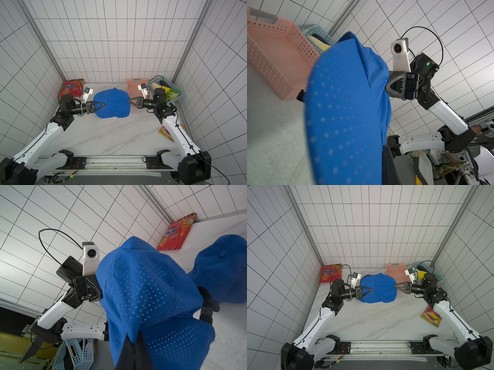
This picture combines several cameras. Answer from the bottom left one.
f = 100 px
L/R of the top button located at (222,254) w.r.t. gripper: right
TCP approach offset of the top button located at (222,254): 10 in
